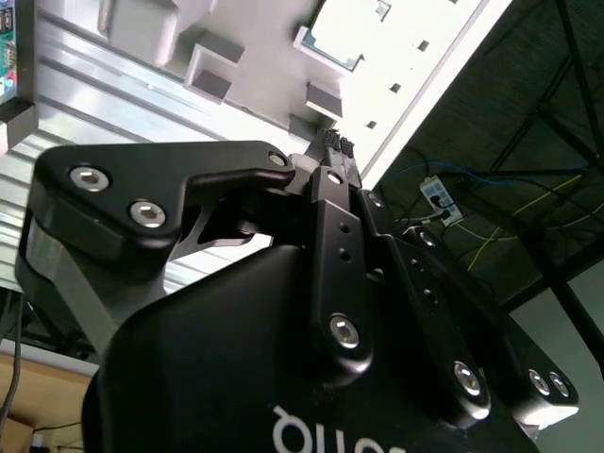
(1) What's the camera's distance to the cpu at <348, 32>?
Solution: 0.285 m
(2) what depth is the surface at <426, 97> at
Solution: 0.333 m
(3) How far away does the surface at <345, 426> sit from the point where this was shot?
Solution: 0.064 m
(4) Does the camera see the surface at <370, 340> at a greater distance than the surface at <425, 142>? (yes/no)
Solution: No
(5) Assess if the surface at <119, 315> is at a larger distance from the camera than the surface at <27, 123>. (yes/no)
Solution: No
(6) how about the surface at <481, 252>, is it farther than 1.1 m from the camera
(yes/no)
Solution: Yes
